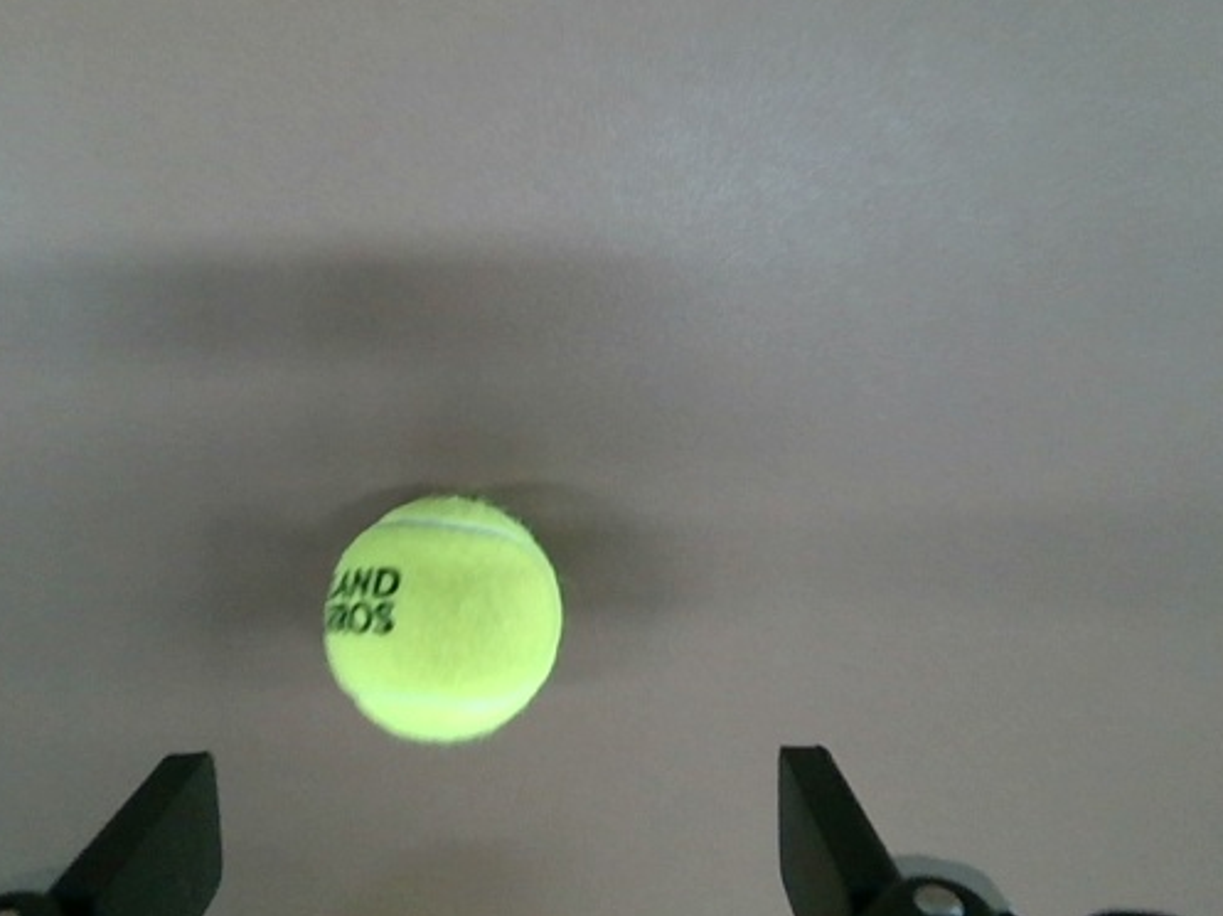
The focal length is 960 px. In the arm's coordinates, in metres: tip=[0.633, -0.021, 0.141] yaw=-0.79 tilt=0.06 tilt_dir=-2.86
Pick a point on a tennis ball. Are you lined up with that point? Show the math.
Tennis ball: pixel (444, 602)
Going straight down, the gripper lands at: (531, 570)
Offset right in the picture ≈ -0.023 m
Offset up in the picture ≈ -0.003 m
Picture right, in the arm's axes = (cos(yaw), sin(yaw)) = (cos(-0.79), sin(-0.79)) = (0.704, -0.710)
Picture up, in the arm's axes = (-sin(yaw), cos(yaw)) = (0.710, 0.704)
Move = offset right · picture right + offset up · picture up = -0.023 · (0.704, -0.710) + (-0.003) · (0.710, 0.704) = (-0.018, 0.014) m
Goal = tip + move = (0.633, -0.021) + (-0.018, 0.014) = (0.615, -0.007) m
Length of the move = √((-0.018)² + 0.014²) = 0.023 m
Lined up (within 0.02 m)? 0.023 ≥ 0.02, so no
